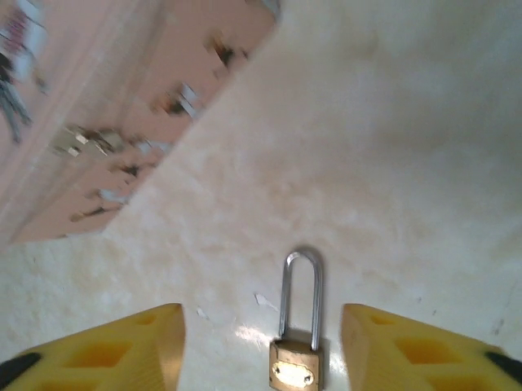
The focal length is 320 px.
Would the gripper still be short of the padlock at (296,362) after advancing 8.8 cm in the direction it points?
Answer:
No.
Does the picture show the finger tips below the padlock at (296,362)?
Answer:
No.
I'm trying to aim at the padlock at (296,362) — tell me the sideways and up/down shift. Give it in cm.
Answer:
1.9 cm right / 8.3 cm down.
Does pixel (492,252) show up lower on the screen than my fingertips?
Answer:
No.
